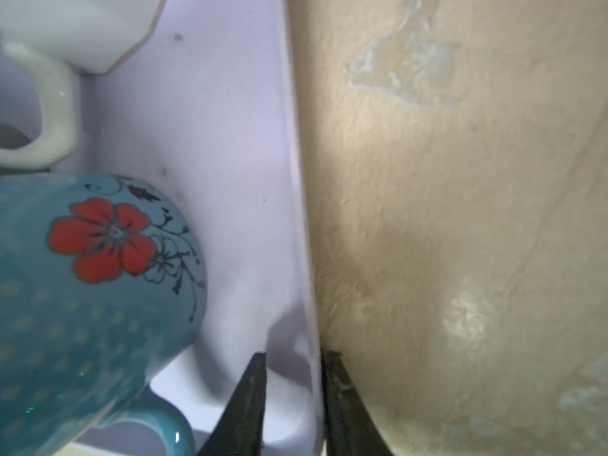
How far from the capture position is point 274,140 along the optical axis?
8.5cm

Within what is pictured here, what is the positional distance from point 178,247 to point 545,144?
0.116m

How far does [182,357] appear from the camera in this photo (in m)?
0.113

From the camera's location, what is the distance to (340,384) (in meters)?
0.076

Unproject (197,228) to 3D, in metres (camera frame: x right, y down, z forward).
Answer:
(-0.042, 0.000, 0.099)

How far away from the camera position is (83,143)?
0.349 feet

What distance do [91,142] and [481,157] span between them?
0.477 feet

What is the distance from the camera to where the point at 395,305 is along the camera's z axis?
8.8cm

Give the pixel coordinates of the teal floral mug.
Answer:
(71, 295)

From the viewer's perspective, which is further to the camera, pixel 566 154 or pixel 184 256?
pixel 184 256

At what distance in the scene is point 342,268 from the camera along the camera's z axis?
0.296 ft

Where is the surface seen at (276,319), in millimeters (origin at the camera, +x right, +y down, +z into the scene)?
(-10, 32, 95)

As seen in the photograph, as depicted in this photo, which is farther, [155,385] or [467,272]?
[155,385]

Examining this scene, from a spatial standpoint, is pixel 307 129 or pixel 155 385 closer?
pixel 307 129

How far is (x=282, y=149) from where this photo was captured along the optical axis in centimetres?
8.4

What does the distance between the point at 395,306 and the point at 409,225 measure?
0.026 meters

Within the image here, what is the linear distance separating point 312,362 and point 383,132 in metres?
0.072

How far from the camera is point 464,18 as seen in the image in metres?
0.072
